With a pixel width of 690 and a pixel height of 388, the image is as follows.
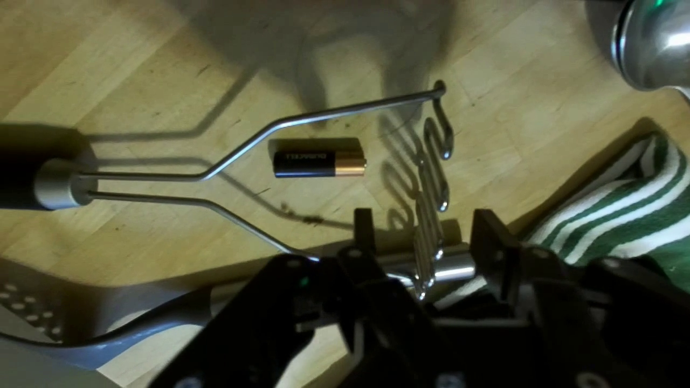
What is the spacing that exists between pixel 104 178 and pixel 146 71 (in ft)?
0.20

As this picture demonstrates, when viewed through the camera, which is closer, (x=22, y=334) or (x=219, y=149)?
(x=219, y=149)

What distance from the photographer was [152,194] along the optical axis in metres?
0.22

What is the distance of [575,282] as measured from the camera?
114 mm

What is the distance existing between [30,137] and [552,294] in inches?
9.59

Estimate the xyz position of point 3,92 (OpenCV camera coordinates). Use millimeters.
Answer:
(-168, -50, 194)

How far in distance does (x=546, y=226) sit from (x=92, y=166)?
256 millimetres

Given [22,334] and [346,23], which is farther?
[22,334]

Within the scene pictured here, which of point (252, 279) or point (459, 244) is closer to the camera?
point (252, 279)

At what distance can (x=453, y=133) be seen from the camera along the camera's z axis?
0.21 metres

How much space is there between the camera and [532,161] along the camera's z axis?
0.746ft

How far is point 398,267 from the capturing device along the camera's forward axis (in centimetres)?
23.3

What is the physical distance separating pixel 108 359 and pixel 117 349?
13 millimetres

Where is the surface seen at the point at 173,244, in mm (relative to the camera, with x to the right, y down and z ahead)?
(-103, 29, 234)

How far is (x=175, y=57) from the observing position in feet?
0.63

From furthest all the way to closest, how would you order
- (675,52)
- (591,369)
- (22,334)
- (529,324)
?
(22,334) → (675,52) → (529,324) → (591,369)

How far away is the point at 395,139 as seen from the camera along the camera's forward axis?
0.711 feet

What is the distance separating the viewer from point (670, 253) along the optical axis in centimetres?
23.1

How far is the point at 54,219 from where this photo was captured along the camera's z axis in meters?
0.22

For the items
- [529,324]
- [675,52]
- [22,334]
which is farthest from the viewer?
[22,334]

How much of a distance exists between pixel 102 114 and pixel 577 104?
9.83 inches

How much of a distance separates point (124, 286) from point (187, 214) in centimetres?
6.6

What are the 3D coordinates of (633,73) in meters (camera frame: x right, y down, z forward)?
(0.140, -0.060, 0.194)
